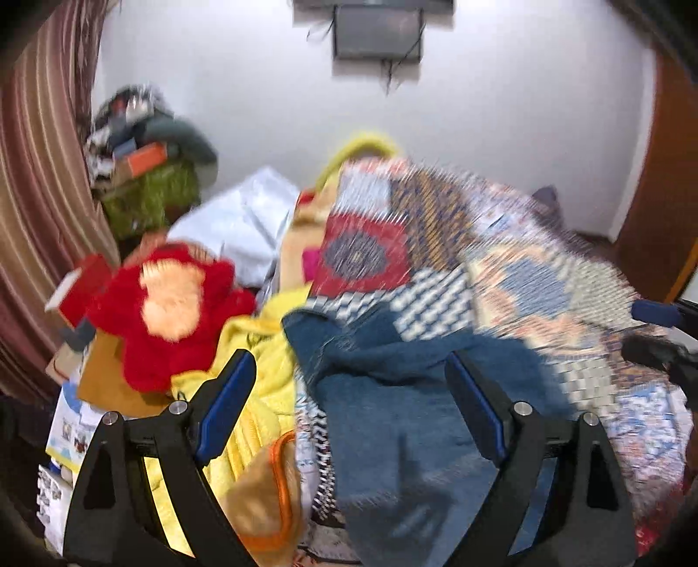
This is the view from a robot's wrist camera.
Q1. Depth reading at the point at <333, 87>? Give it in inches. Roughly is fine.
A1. 42 in from the camera.

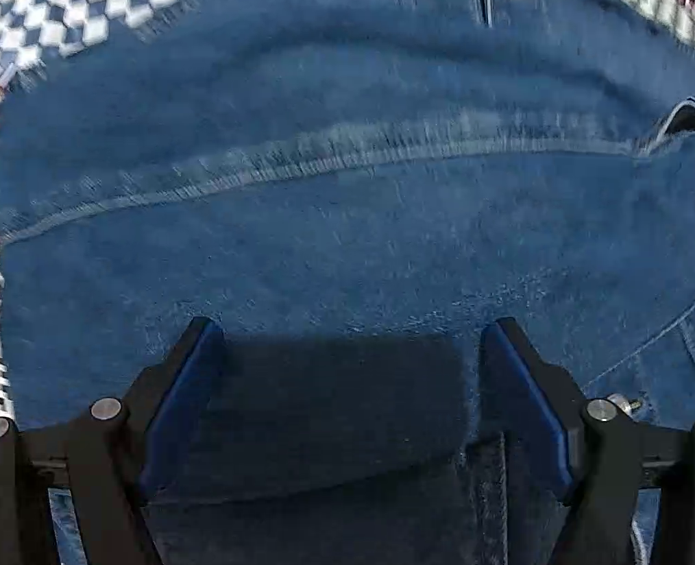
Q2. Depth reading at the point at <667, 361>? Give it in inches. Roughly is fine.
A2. 6 in from the camera.

